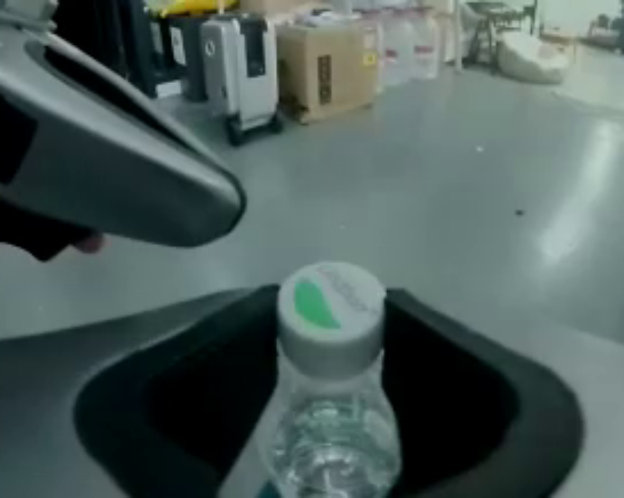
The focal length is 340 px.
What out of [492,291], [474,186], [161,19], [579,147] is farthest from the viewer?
[161,19]

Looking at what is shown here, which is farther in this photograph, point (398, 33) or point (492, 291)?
point (398, 33)

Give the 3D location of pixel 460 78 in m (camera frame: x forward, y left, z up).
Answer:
(2.252, -1.160, 1.247)

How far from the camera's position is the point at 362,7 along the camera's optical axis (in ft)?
5.85

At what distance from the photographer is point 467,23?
9.626 ft

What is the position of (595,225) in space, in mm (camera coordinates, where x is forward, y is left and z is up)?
(957, -932, 10)

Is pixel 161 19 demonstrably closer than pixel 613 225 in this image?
No

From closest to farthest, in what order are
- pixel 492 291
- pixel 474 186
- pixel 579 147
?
1. pixel 492 291
2. pixel 474 186
3. pixel 579 147

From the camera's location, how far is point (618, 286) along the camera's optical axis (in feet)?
2.54

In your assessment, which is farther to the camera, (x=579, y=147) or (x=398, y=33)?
(x=398, y=33)

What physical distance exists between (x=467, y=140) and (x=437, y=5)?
4.862ft

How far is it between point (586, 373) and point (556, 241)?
444 mm

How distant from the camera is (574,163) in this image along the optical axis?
1248 mm

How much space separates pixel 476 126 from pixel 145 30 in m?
2.07

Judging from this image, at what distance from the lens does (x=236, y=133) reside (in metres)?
1.42

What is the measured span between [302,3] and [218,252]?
4.900 feet

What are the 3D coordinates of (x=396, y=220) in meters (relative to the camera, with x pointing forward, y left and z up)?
(1.055, -0.260, 0.081)

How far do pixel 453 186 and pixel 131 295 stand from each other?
1072 millimetres

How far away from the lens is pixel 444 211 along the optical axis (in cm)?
107.8

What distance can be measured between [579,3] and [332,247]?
7.12m

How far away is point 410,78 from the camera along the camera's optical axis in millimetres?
2133

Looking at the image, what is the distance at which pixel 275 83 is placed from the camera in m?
1.36

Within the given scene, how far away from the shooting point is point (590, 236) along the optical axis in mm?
921
